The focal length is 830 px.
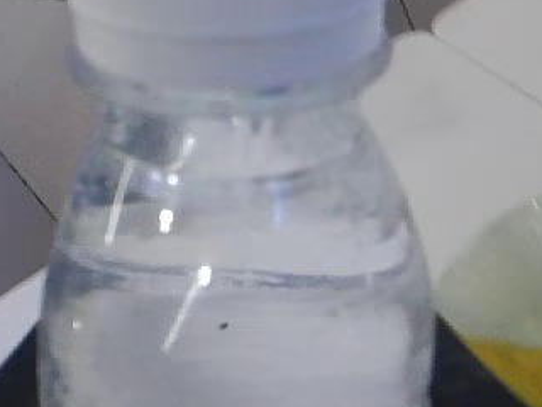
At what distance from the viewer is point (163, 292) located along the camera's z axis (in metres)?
0.081

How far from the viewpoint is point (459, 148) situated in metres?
0.730

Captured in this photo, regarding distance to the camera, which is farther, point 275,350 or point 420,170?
point 420,170

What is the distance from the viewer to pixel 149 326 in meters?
0.081

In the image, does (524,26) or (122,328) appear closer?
(122,328)

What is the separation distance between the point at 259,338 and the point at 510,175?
2.067 feet

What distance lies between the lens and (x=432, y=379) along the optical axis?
0.095m

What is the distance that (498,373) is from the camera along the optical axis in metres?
0.523

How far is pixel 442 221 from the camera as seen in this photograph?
26.67 inches

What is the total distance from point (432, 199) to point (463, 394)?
0.621m

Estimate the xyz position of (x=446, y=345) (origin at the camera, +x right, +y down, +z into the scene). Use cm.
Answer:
(2.1, 1.7, 10.4)

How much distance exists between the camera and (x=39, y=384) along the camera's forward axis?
0.302ft

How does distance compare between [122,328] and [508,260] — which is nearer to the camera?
[122,328]

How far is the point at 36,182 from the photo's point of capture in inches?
54.74

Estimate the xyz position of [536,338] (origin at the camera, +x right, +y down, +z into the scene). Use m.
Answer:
(0.171, 0.087, 0.555)

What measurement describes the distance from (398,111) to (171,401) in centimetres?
74.5

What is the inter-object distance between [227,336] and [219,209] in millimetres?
12

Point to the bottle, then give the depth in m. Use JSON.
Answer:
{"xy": [234, 333], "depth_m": 0.082}
